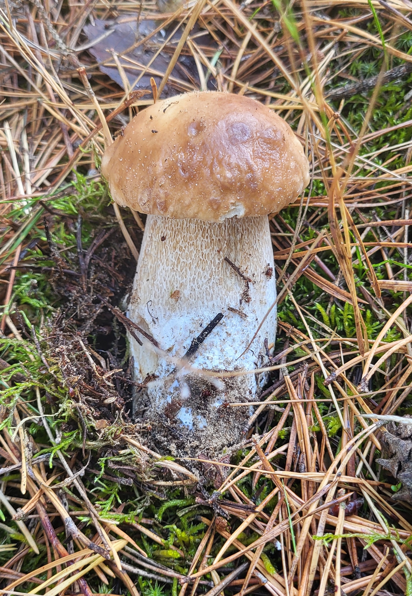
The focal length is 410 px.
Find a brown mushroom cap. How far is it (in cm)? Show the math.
Pixel: (205, 159)
Opposite edges: (101, 162), (305, 157)
Span in the image = √((305 - 101)² + (162 - 157)²) = 204 px
Actual span ≈ 6.1 cm
Distance from the camera = focal length · actual span / span in the image = 410 · 6.1 / 204 = 12.3 cm
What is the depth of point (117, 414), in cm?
13.5
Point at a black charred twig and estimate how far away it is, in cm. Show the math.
Pixel: (202, 336)
Opposite edges: (184, 359), (222, 313)
Span in the image = √((222 - 184)² + (359 - 313)²) = 60 px
Actual span ≈ 2.1 cm
Distance from the camera = focal length · actual span / span in the image = 410 · 2.1 / 60 = 14.3 cm
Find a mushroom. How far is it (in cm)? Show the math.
Pixel: (203, 255)
Opposite edges: (197, 452), (212, 91)
Span in the image = √((212 - 197)² + (452 - 91)²) = 361 px
Actual span ≈ 12.5 cm
Distance from the camera = focal length · actual span / span in the image = 410 · 12.5 / 361 = 14.2 cm
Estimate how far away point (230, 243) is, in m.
0.146
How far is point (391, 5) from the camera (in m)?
0.163
